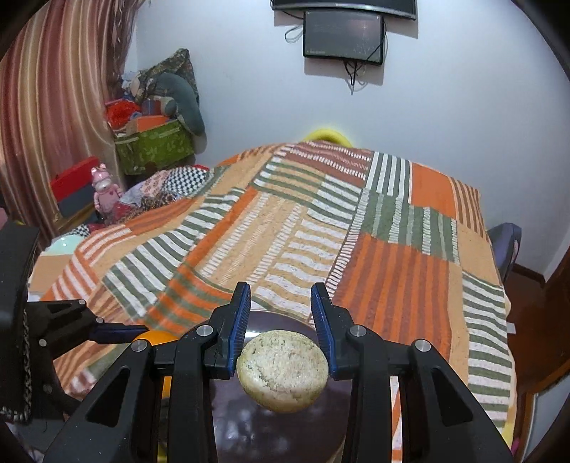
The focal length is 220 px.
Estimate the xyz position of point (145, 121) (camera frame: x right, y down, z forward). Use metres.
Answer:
(-0.813, -0.702, 1.036)

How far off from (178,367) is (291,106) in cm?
128.2

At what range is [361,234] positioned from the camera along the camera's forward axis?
33.6 centimetres

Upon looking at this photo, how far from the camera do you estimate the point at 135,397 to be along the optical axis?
4.1 cm

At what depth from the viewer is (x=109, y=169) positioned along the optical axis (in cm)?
119.5

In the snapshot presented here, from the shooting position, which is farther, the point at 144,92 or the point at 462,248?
the point at 144,92

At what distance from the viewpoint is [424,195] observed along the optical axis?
390mm

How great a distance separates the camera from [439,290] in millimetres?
255

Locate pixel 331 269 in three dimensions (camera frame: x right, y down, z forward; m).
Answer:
(0.071, 0.045, 0.292)

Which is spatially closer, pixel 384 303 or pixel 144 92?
pixel 384 303

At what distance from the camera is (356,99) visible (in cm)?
91.8

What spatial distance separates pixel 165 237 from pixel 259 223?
0.170 meters

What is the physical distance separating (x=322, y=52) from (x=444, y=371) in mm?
1176

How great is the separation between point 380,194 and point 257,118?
107.3 centimetres

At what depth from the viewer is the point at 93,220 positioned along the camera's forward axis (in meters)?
0.690

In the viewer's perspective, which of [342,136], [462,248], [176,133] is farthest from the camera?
[176,133]

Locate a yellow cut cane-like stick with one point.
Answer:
[283, 370]

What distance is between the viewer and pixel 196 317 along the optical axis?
240mm
